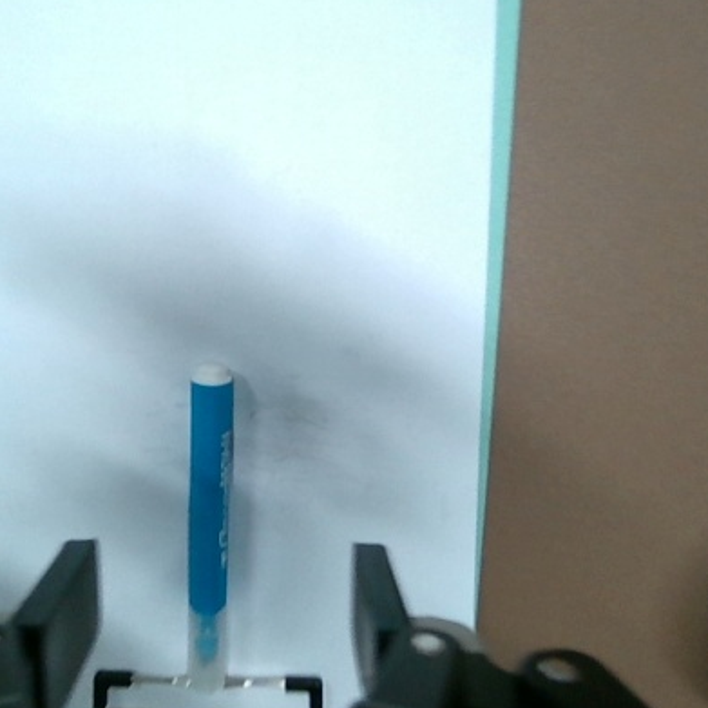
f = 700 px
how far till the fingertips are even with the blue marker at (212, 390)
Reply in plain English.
The fingertips would draw level with the blue marker after a forward move of 4.0 inches.
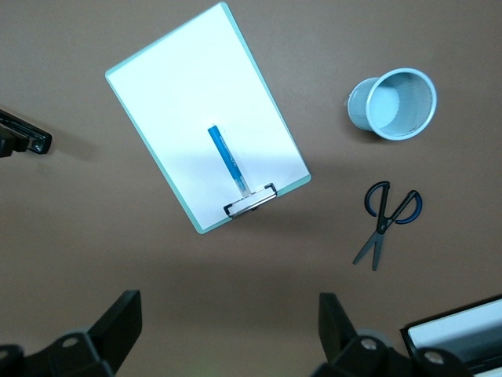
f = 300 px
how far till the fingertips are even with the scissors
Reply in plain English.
The fingertips would draw level with the scissors after a forward move of 13.9 inches.
